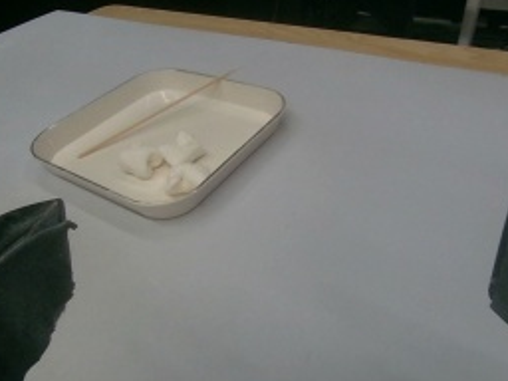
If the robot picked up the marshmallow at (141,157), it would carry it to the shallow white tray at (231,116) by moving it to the right in the frame.
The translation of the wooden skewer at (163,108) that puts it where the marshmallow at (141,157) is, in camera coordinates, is 0.3 cm to the left, 4.8 cm down and 7.2 cm back.
